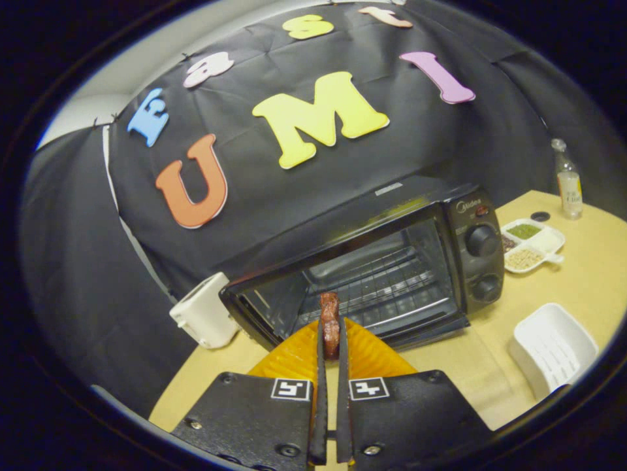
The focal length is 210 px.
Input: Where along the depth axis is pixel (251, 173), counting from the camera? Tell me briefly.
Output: Approximately 59.2 centimetres.
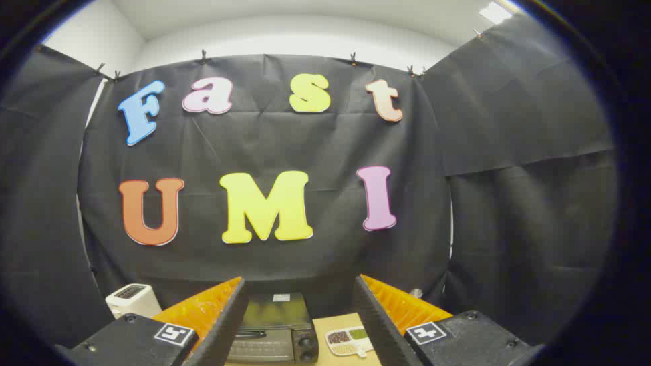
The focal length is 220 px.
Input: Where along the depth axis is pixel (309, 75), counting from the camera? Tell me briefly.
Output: Approximately 98.4 centimetres.
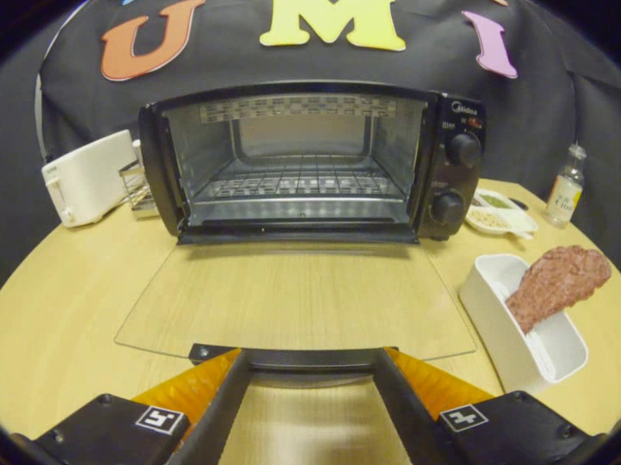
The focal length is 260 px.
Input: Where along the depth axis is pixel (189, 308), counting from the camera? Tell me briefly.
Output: Approximately 20.9 centimetres.
